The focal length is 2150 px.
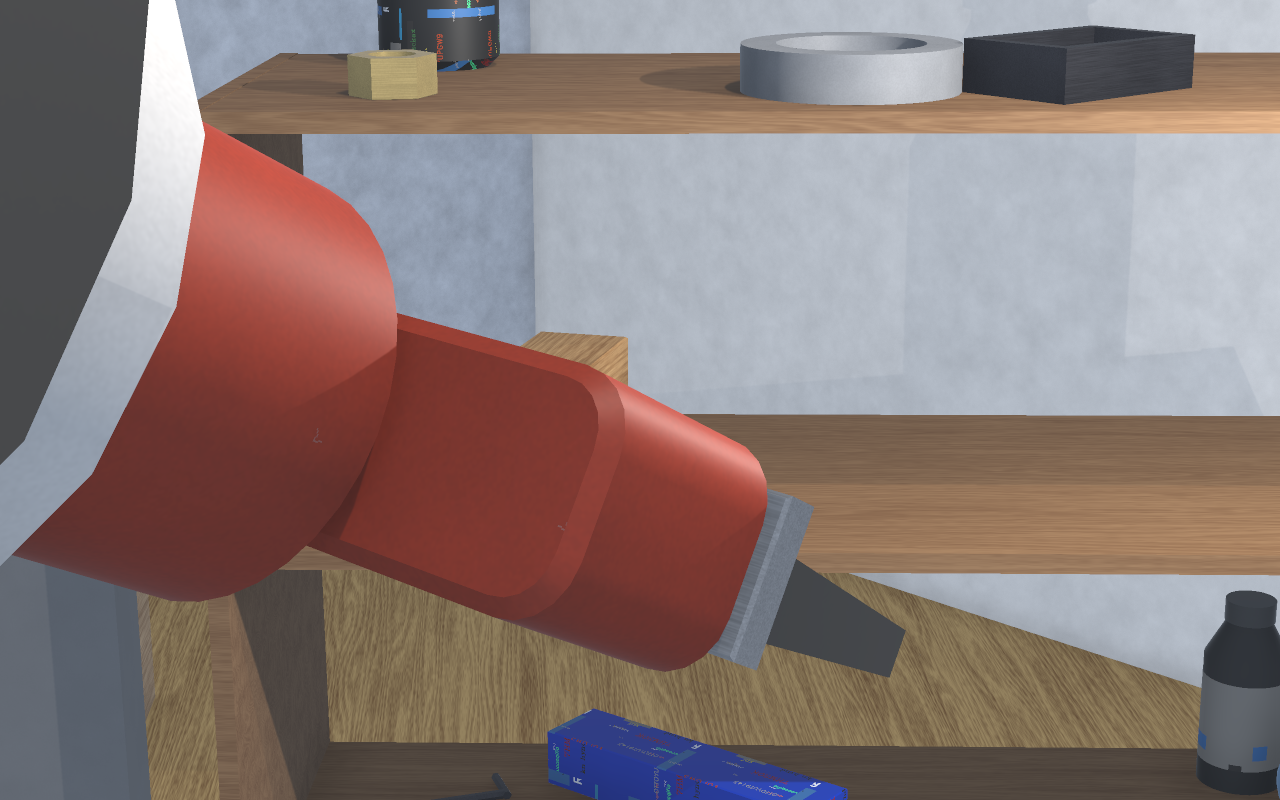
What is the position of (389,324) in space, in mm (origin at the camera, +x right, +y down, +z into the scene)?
(-27, -8, 235)

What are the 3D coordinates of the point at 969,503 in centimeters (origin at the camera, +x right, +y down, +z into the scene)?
(17.6, 5.5, 114.5)

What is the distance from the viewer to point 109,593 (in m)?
1.250

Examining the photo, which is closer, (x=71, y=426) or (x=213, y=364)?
(x=71, y=426)

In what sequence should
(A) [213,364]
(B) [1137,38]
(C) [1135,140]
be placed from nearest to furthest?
(A) [213,364] < (B) [1137,38] < (C) [1135,140]

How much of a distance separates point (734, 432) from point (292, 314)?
1.061m

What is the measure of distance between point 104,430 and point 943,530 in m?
0.935

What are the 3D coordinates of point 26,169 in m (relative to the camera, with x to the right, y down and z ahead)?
(-0.047, -0.018, 0.166)

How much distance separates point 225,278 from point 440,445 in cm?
3.1

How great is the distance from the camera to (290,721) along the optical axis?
1.250 m

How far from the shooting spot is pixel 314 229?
0.230 m

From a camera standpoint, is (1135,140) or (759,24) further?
(759,24)

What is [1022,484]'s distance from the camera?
1.177 metres

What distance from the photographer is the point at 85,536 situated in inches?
8.60

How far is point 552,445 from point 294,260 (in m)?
0.033

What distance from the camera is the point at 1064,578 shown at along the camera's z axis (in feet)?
10.851

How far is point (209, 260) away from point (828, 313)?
337.4 cm

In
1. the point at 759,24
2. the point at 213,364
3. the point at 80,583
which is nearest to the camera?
the point at 213,364

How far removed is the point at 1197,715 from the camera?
3063 millimetres

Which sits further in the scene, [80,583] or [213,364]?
[80,583]

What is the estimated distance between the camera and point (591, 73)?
116.4cm

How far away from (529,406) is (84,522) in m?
0.047

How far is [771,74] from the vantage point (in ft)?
3.439
